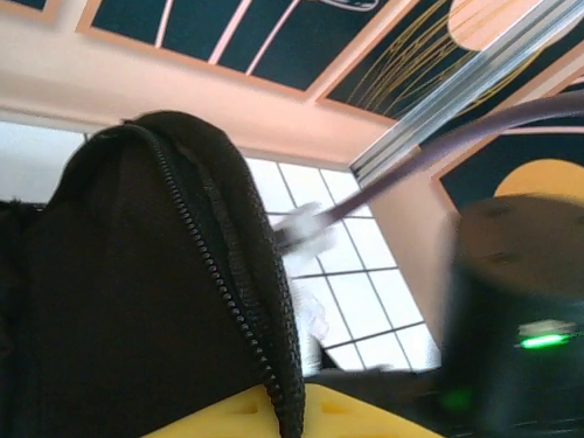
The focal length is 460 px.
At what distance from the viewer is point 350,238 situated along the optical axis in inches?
29.50

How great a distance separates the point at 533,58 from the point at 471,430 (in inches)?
28.75

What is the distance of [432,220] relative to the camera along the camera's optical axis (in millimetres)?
840

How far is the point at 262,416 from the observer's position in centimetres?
7.5

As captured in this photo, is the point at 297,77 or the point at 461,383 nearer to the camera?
the point at 461,383

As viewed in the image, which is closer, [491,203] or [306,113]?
[491,203]

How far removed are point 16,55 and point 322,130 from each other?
0.461 m

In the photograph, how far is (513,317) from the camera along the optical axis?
0.406 ft

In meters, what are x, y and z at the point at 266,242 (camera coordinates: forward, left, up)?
(0.091, 0.005, -0.005)

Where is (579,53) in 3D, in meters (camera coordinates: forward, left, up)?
(0.695, -0.423, 0.243)

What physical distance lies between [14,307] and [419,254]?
0.686 meters

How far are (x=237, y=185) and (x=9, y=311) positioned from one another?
0.961 ft

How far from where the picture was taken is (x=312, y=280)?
63.2 cm

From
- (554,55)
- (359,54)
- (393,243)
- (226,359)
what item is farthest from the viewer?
(393,243)

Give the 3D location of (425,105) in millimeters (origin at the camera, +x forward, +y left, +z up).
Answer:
(823, -234, 198)

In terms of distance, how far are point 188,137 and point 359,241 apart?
0.660m

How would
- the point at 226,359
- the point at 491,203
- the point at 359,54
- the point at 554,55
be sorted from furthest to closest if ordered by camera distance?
the point at 554,55 > the point at 359,54 > the point at 491,203 > the point at 226,359

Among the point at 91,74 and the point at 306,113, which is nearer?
the point at 91,74

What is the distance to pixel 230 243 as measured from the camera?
9.5 centimetres

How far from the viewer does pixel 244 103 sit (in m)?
0.637

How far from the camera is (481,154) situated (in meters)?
0.786

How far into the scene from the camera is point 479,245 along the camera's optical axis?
139mm

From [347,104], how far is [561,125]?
323 mm
